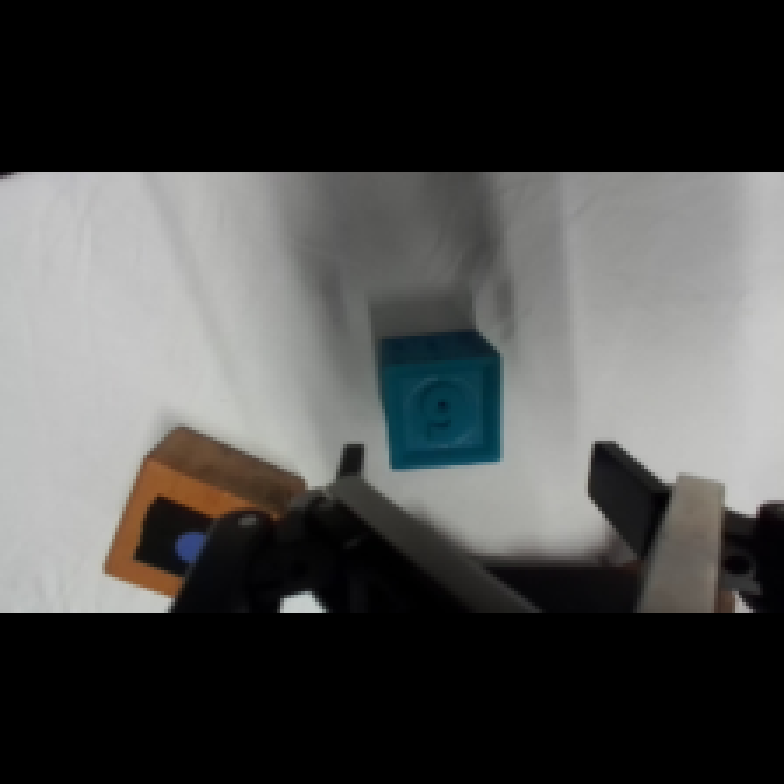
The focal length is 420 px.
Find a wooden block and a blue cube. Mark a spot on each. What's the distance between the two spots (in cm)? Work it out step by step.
Wooden block: at (194, 481), depth ≈ 22.8 cm
Blue cube: at (439, 393), depth ≈ 20.2 cm
Offset in the image plane ≈ 13.7 cm
Depth offset = 22.8 - 20.2 = 2.6 cm
Distance = sqrt(offset in the image plane^2 + depth offset^2) = sqrt(13.7^2 + 2.6^2) = 13.9 cm
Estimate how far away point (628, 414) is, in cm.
25.8
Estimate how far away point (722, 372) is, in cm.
25.0
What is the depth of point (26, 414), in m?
0.253
